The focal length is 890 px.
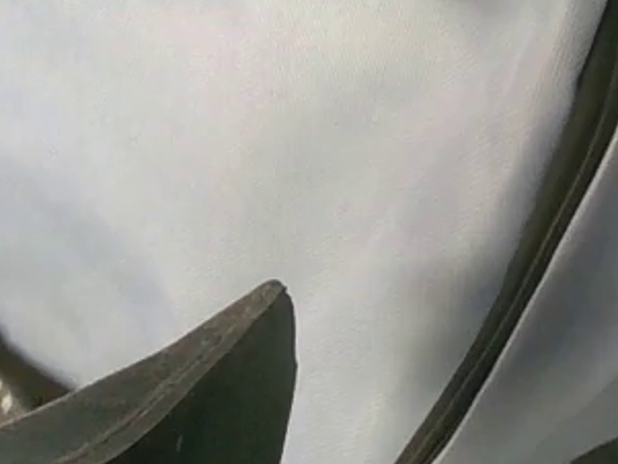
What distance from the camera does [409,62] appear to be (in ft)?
0.575

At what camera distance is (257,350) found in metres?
0.125

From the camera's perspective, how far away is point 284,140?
0.666 ft

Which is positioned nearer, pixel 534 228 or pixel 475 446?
pixel 534 228

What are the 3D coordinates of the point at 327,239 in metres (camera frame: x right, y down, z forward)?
(0.005, 0.001, 0.203)

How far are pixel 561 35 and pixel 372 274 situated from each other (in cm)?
6.9

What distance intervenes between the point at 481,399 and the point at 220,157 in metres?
0.087

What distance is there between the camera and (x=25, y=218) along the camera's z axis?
0.923 ft

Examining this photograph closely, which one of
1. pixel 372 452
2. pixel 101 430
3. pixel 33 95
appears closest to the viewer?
pixel 101 430

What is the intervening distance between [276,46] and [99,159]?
7.4cm

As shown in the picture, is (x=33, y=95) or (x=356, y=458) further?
(x=33, y=95)

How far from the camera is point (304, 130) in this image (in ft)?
0.651

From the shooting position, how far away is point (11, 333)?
1.020 ft

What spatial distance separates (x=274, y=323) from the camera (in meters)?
0.134

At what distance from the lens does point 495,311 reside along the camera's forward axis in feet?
0.543

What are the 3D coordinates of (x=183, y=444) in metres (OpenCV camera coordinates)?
(-0.012, 0.022, 0.097)

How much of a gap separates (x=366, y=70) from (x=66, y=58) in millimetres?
98

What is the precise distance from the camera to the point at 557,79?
0.149 meters

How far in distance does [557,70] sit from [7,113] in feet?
0.575

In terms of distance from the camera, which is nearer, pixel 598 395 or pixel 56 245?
pixel 598 395

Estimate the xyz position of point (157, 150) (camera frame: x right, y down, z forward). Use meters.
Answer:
(-0.037, -0.021, 0.233)

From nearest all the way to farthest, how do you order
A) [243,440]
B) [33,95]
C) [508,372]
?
[243,440]
[508,372]
[33,95]

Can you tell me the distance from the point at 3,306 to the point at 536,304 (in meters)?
0.202
